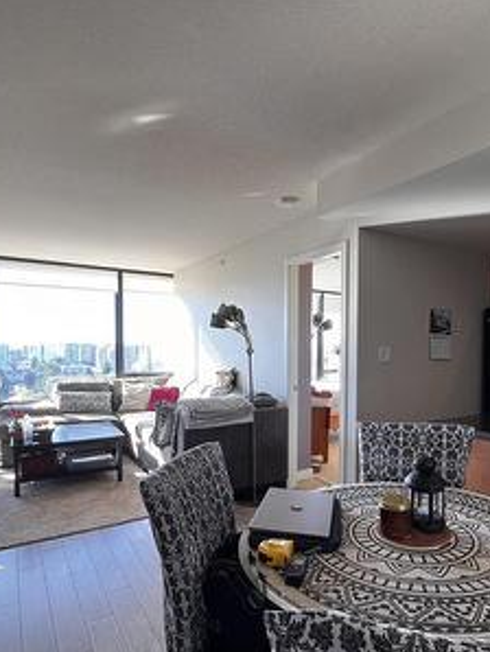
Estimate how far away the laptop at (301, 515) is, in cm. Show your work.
Endpoints: (249, 522), (341, 522)
Physical size ≈ 25.8 cm
Size in pixels = 341 − 249 = 92 px
Focal length ≈ 460 px
Depth = focal length × physical size / size in pixels = 460 × 25.8 / 92 = 129.0 cm
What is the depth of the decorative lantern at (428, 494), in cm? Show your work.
Endpoints: (425, 454), (425, 532)
Physical size ≈ 21.9 cm
Size in pixels = 532 − 454 = 78 px
Depth = focal length × physical size / size in pixels = 460 × 21.9 / 78 = 129.2 cm
